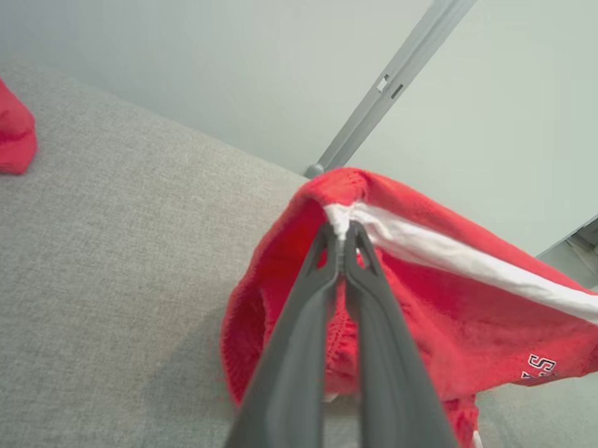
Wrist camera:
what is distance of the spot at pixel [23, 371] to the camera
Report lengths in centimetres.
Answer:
14.5 centimetres
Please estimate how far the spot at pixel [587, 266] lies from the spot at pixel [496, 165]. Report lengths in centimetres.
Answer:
411.7 centimetres
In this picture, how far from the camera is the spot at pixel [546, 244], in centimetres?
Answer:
101.9 centimetres
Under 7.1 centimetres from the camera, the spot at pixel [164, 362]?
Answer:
no
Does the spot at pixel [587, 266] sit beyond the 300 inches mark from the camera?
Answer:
no
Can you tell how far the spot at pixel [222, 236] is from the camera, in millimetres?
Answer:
254 millimetres
